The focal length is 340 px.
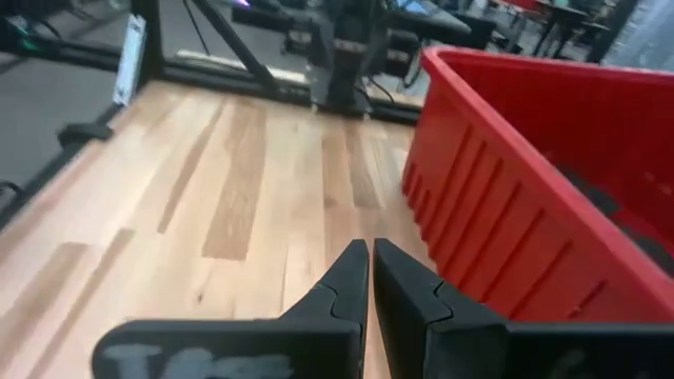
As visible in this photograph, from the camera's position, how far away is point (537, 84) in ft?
1.628

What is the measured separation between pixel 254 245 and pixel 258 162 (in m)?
0.162

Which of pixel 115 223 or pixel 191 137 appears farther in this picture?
pixel 191 137

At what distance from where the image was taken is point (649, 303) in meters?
0.155

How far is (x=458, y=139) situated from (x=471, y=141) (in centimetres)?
2.7

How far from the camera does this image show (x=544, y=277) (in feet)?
0.761

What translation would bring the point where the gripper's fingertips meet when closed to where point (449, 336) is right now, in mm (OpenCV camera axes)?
(6, 3, -59)

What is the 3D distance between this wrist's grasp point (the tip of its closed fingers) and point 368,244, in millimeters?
305

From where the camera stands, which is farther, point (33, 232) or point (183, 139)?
point (183, 139)

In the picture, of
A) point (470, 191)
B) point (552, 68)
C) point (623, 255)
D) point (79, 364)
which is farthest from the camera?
point (552, 68)

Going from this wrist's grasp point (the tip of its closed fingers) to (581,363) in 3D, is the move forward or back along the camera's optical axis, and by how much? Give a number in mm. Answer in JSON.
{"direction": "back", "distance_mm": 73}

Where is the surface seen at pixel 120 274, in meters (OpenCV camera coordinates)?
(-0.207, 0.079, 0.323)

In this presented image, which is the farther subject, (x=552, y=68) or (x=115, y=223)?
(x=552, y=68)

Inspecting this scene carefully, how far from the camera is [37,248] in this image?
32.3 centimetres

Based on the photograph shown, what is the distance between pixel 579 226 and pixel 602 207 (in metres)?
0.439

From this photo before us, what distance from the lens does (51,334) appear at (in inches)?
10.64

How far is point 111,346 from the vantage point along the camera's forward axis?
3.6cm

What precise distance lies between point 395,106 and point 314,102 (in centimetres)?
18.4

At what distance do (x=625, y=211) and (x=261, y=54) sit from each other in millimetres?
702

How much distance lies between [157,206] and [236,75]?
37.7 cm

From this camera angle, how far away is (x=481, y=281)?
1.010 ft

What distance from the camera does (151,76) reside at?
2.045 feet

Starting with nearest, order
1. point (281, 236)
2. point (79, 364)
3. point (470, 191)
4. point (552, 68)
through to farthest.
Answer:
point (79, 364) < point (470, 191) < point (281, 236) < point (552, 68)

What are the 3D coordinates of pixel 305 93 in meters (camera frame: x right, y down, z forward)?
(-0.065, -0.198, 0.691)

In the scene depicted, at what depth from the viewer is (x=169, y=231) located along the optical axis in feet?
1.228

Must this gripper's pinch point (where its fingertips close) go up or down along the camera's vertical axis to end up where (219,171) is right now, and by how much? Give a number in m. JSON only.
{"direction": "up", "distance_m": 0.046}

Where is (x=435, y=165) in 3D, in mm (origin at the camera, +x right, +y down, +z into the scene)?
(118, -31, 414)
